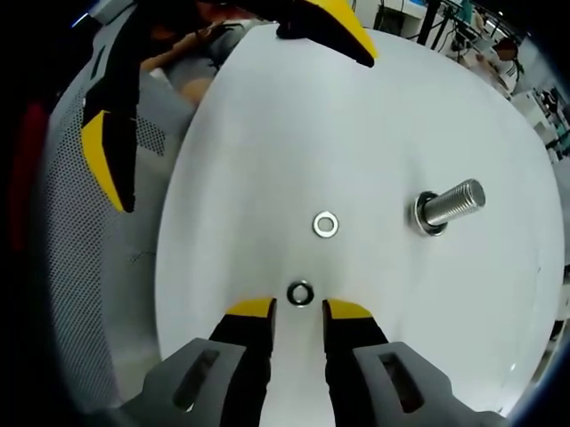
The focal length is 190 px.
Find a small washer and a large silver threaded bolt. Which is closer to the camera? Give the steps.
Small washer: at (325, 215), depth ≈ 14.0 cm
Large silver threaded bolt: at (434, 211), depth ≈ 10.4 cm
Depths: 10.4 < 14.0
Closer to the camera: large silver threaded bolt
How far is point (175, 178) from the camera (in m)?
0.159
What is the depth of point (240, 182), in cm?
15.1
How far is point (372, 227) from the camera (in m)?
0.135
